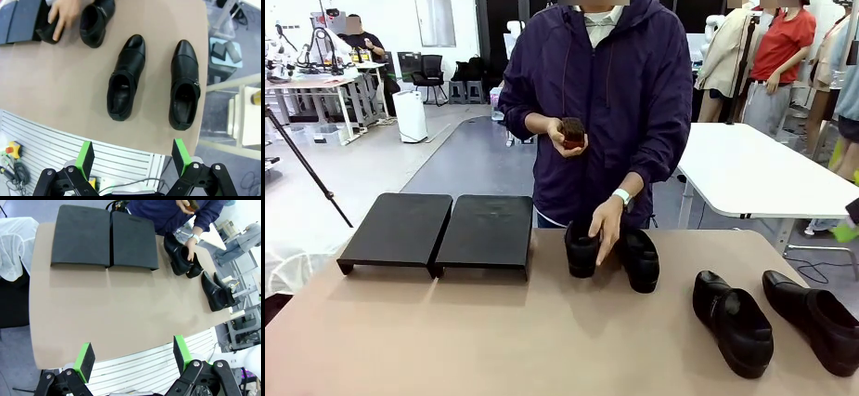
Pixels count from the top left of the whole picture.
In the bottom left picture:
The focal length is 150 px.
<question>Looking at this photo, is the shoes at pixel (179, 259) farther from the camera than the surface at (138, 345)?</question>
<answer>Yes.</answer>
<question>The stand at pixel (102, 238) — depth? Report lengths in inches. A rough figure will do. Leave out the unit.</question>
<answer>20</answer>
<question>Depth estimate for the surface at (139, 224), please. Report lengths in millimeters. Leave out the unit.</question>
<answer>606</answer>
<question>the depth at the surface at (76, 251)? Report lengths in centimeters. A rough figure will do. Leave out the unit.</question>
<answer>47</answer>
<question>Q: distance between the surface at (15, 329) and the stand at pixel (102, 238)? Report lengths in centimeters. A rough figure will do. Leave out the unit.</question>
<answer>119</answer>
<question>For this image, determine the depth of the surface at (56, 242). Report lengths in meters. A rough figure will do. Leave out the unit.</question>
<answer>0.44</answer>
